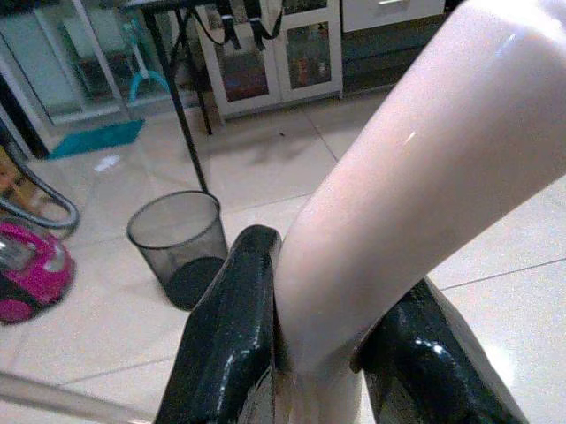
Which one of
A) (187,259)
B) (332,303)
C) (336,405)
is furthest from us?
(187,259)

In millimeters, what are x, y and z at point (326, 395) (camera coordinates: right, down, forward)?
(9, 39, 75)

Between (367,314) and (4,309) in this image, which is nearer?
(367,314)

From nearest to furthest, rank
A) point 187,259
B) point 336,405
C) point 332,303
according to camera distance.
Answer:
1. point 332,303
2. point 336,405
3. point 187,259

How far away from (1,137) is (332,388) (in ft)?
5.214

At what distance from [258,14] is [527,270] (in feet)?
3.200

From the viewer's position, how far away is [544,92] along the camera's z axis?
65mm

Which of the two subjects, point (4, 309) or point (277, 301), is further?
point (4, 309)

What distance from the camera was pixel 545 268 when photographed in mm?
888

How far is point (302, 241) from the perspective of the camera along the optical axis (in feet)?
0.198

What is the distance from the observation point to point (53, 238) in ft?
3.632

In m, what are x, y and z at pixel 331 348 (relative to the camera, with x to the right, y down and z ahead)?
(0.008, 0.025, 0.064)

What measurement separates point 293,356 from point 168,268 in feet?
2.753

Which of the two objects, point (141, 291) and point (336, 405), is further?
point (141, 291)

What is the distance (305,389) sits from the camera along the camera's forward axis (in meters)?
0.072

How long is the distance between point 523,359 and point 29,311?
122.8cm

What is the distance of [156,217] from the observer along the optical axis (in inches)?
38.05

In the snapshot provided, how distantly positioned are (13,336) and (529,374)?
1233 millimetres

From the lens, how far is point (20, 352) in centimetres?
91.6

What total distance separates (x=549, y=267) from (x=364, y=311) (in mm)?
1056

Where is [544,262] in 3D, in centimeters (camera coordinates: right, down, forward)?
(65.2, 13.5, 89.8)

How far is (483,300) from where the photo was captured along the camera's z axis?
0.842 meters

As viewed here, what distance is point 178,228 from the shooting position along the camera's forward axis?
1.006m
